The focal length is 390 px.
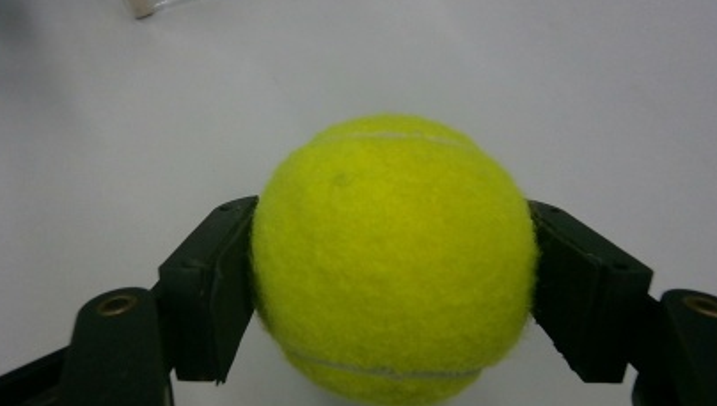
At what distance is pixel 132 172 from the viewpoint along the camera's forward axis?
0.571 feet

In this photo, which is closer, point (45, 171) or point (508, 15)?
point (45, 171)

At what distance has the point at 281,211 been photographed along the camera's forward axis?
77 mm

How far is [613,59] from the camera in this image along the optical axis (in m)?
0.214

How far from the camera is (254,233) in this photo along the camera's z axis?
0.273ft

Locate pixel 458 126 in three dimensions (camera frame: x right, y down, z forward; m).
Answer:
(0.050, -0.038, 0.193)

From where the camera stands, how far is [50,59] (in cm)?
19.4

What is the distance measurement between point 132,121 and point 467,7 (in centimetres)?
19.2

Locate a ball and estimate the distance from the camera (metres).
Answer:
[391,257], 0.068 metres

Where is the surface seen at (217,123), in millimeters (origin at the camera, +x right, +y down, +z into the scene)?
(-69, -39, 186)

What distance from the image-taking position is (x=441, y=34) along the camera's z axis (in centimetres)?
21.4

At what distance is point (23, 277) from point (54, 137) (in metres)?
0.066

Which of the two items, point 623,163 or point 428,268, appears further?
point 623,163

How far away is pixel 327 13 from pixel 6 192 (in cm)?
17.9

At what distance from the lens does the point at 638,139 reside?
0.641ft

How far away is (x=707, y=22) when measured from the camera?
228 mm

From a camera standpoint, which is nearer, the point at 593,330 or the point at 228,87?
the point at 593,330
